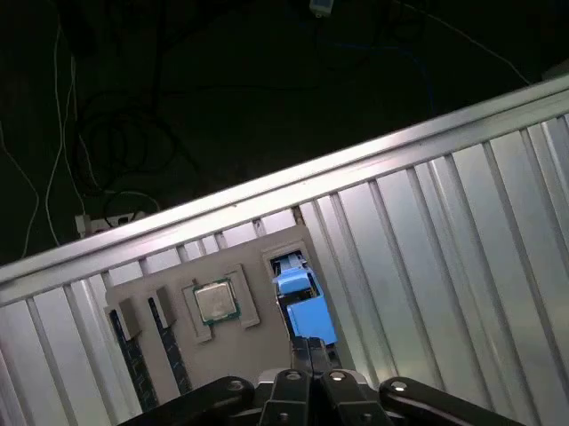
[request] Edge to edge, how wide is the processor chip near (x=214, y=297)? In metres, please.
[reply] Approx. 0.03 m
[request] i need the depth for the processor chip near (x=214, y=297)
In metres, please.
[reply] Approx. 0.33 m
